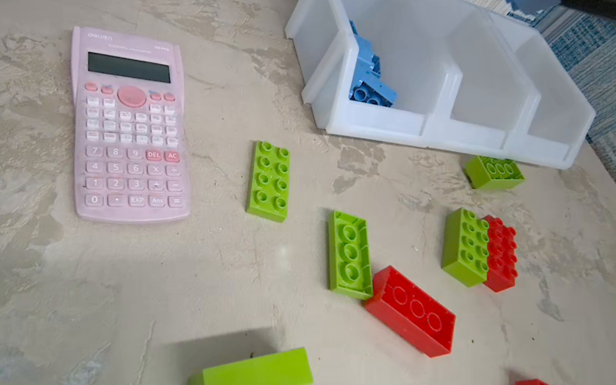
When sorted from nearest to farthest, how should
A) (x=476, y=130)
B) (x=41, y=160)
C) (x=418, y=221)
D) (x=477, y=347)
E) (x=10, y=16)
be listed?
(x=41, y=160), (x=10, y=16), (x=477, y=347), (x=418, y=221), (x=476, y=130)

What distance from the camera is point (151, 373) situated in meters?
0.191

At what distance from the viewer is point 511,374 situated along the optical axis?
33.3 centimetres

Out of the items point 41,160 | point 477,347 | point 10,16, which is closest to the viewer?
point 41,160

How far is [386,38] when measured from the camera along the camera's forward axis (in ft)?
1.442

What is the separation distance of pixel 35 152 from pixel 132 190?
0.225 feet

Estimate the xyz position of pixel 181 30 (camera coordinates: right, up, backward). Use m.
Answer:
(-0.124, 0.146, -0.342)

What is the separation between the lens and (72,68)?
245 millimetres

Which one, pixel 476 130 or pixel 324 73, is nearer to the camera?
pixel 324 73

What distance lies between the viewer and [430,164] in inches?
16.93

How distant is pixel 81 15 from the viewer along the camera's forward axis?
292 millimetres

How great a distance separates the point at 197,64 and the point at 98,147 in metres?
0.139

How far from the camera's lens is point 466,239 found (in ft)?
1.166

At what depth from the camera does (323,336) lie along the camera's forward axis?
25.9 cm

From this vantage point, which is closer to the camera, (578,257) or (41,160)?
(41,160)

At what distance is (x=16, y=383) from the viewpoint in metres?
0.157

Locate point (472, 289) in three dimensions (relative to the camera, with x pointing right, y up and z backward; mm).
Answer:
(148, -85, -362)

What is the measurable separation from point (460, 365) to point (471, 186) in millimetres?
203

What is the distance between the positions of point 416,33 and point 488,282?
242 millimetres

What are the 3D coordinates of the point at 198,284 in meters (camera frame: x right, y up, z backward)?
(-0.073, -0.057, -0.230)

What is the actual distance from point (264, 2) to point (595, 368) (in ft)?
1.619

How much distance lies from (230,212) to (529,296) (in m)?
0.317

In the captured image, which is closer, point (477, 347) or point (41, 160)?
point (41, 160)
